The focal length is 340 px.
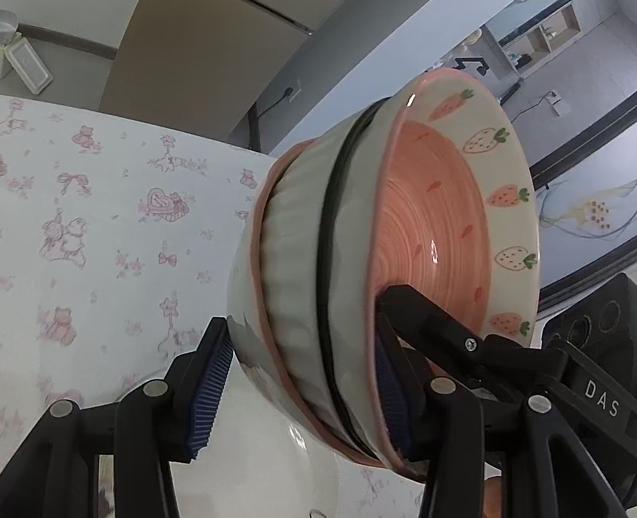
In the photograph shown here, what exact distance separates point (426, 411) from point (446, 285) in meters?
0.088

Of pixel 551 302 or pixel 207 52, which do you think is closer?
pixel 207 52

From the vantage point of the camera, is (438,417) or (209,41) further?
(209,41)

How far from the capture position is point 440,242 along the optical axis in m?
0.142

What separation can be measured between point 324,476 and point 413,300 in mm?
267

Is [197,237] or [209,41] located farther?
[209,41]

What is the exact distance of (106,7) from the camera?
0.925 m

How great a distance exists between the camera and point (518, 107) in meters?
1.713

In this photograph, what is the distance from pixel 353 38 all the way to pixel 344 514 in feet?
4.638

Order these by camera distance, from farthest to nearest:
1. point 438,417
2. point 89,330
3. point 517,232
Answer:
point 89,330 → point 517,232 → point 438,417

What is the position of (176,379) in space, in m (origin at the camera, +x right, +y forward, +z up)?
(-0.036, 0.077, -0.032)

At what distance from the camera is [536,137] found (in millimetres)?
1626

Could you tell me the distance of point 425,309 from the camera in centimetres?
12.6

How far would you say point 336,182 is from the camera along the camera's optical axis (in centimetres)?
7.3

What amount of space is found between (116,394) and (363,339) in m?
0.238

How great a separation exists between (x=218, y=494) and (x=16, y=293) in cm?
22.7

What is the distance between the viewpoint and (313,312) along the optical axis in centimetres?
7.1

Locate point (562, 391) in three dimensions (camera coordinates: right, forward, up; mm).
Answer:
(78, 80, -44)

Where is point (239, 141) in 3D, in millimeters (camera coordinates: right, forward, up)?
(-383, 1536, 567)

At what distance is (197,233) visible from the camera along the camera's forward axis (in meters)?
0.325

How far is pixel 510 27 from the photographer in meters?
1.289

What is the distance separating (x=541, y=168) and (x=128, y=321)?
82.32 inches

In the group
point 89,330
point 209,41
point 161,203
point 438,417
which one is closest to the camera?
point 438,417
